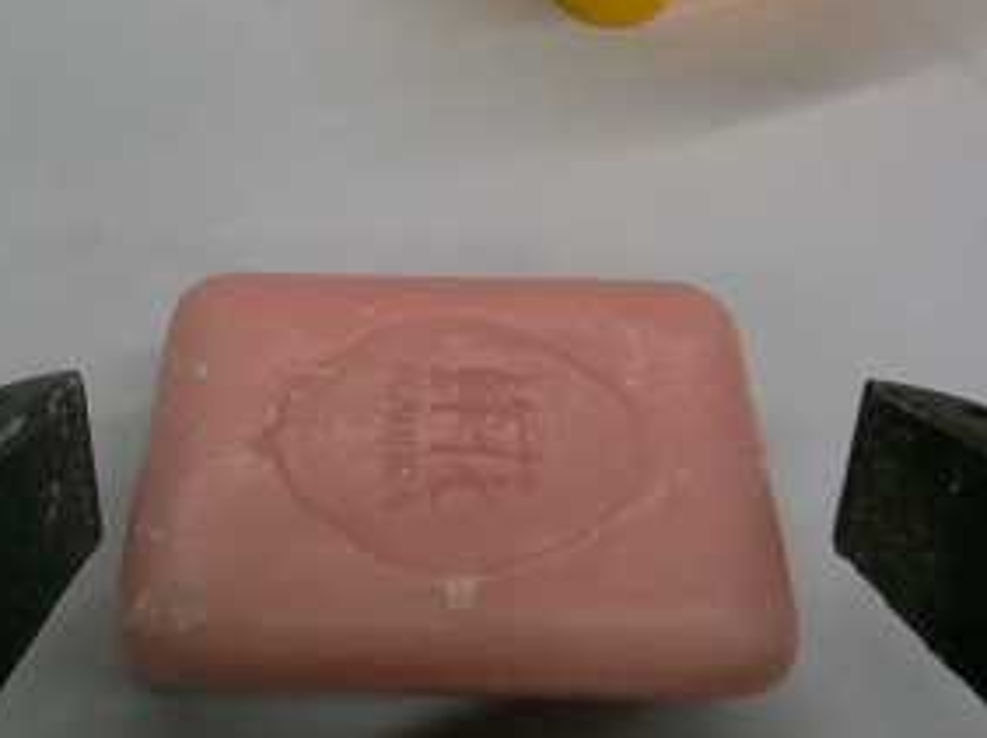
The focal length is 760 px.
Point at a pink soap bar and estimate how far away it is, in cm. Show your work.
Pixel: (456, 505)
Edge pixels: (143, 482), (769, 491)
Apparent size = √((769 - 143)² + (491 - 482)²) = 626 px
Actual size ≈ 7.4 cm
Distance = focal length × actual size / apparent size = 760 × 7.4 / 626 = 9.0 cm
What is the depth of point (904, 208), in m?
0.145
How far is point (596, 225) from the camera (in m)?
0.143
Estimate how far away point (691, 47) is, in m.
0.167
